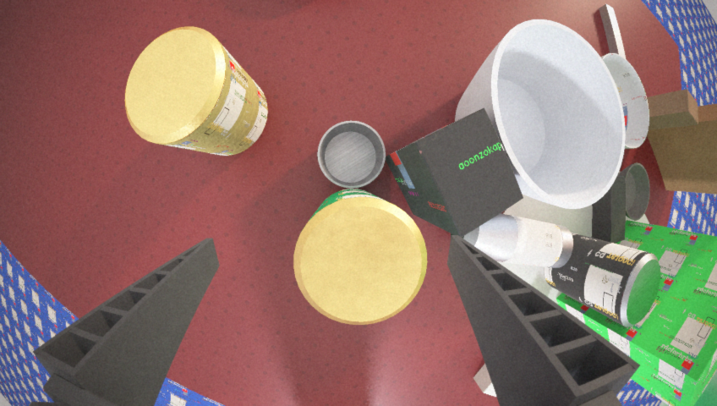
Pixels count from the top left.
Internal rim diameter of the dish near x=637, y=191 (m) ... 0.069 m
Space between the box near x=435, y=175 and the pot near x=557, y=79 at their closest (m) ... 0.005 m
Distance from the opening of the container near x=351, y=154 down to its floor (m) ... 0.028 m
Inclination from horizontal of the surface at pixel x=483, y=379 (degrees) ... 90 deg
